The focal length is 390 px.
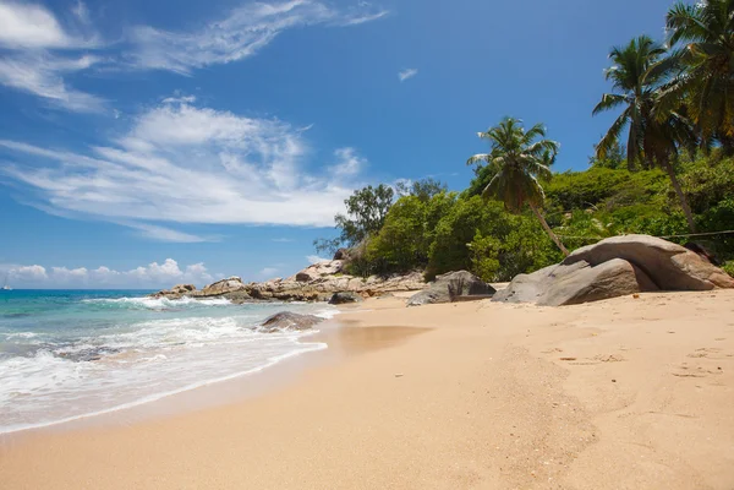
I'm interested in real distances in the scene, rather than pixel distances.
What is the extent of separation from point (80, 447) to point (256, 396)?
182 cm

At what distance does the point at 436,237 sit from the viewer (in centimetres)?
3631

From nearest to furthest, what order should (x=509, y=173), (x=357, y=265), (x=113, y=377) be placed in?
1. (x=113, y=377)
2. (x=509, y=173)
3. (x=357, y=265)

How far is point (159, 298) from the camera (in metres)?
50.4

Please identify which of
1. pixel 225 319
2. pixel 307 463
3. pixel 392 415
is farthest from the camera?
pixel 225 319

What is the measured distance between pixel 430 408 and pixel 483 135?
24.3 metres

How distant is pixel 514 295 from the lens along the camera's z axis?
13.9 metres

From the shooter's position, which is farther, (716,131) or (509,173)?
(509,173)

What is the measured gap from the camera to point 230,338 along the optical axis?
11.0 meters

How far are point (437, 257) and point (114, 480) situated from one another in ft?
113

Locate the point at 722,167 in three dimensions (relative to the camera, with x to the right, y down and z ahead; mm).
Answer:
(18559, -4057, 20188)

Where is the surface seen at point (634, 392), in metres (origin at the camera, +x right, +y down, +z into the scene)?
(2.44, 1.34, 3.53)

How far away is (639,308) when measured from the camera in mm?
8609

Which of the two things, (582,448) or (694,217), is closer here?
(582,448)

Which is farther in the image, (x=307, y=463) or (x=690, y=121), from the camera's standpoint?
(x=690, y=121)

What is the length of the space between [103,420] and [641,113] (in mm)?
25733

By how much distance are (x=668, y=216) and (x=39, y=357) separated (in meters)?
27.7

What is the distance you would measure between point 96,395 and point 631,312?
32.4ft

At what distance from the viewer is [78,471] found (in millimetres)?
3096

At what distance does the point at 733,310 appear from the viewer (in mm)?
7031

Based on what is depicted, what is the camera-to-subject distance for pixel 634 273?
432 inches

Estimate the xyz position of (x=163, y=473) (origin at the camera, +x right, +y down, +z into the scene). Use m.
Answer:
(-1.53, 1.71, 2.90)

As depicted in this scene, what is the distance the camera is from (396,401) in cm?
413
